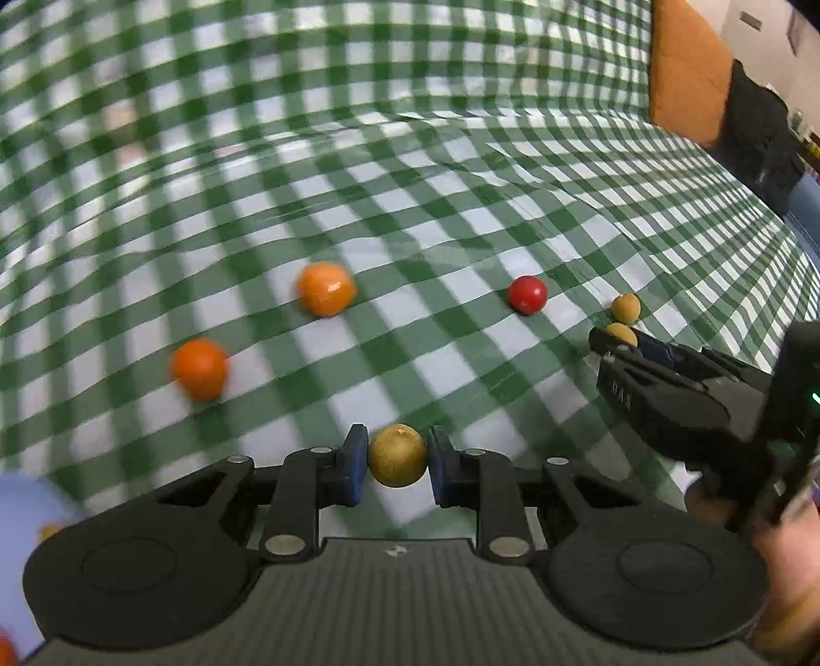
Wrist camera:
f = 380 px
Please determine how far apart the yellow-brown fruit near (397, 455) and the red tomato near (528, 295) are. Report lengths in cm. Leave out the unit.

18.9

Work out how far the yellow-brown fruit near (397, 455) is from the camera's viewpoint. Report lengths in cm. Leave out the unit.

12.5

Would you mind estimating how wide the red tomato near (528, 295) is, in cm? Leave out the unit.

3.1

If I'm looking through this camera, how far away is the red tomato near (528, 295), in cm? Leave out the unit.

27.0

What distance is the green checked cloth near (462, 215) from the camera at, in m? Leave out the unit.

0.334

